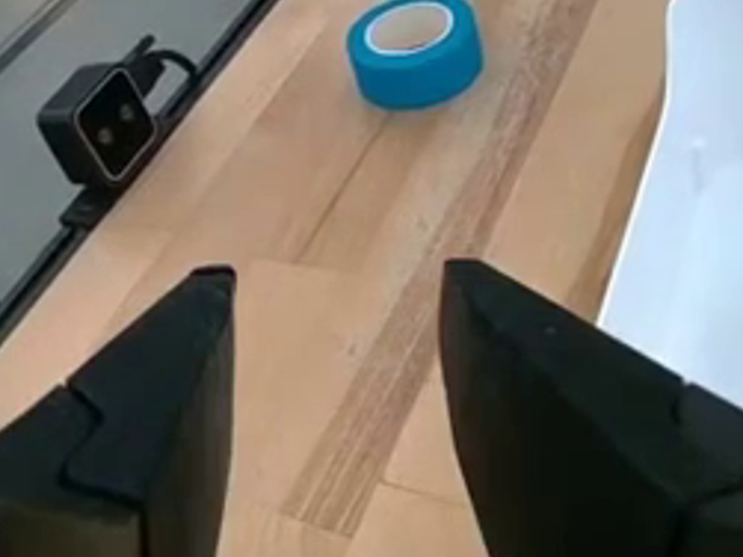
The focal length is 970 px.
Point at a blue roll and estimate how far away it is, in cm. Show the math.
Pixel: (418, 60)
Endpoints: (352, 67), (478, 36)
Span in the image = sqrt((478 - 352)^2 + (67 - 36)^2) = 130 px
Physical span: about 6.0 cm
Distance from the camera = focal length * physical span / span in the image = 970 * 6.0 / 130 = 44.8 cm
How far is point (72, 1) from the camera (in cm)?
262.5
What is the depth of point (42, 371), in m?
0.403
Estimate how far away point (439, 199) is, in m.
0.402
